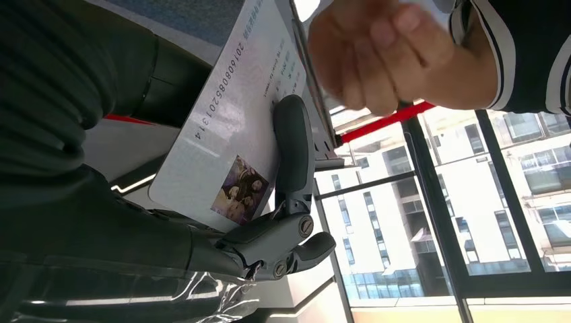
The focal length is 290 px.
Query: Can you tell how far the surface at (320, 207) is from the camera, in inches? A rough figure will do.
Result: 151 inches
